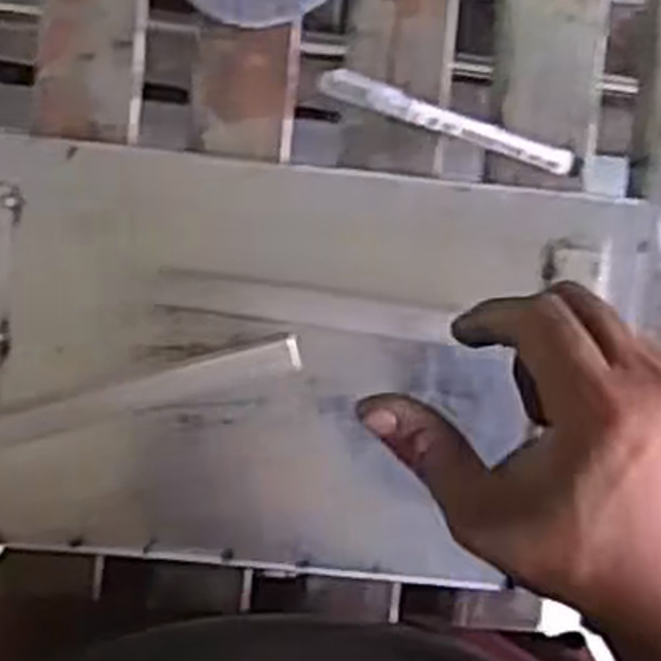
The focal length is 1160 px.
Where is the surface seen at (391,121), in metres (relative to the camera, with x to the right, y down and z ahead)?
(0.029, -0.101, 0.579)

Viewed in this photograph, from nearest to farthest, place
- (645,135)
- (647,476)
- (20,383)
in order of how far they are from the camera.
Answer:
(647,476), (20,383), (645,135)

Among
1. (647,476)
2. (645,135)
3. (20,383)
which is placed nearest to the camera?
(647,476)

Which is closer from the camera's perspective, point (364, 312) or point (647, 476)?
point (647, 476)

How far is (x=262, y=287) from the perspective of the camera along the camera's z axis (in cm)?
57.5

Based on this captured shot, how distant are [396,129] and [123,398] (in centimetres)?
18.8

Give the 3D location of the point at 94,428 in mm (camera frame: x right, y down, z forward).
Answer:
(-117, 48, 566)

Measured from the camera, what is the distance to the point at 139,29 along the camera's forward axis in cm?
57.1

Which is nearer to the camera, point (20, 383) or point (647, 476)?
point (647, 476)

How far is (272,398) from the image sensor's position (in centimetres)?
57.5

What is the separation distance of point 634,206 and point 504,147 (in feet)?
0.247

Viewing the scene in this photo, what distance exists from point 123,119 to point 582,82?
0.750ft

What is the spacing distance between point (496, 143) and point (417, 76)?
0.171 feet

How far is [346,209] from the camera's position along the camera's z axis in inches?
22.57

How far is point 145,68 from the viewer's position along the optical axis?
0.574 metres

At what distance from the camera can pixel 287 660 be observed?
1.585 ft

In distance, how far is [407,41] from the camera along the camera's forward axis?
0.590m

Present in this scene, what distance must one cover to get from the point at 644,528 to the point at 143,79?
1.040ft

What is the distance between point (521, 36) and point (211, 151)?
16.5cm

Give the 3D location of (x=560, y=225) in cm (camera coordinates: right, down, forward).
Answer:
(11.4, -5.1, 59.7)

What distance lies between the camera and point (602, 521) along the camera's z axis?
0.436 meters

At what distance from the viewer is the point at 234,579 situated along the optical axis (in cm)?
57.9
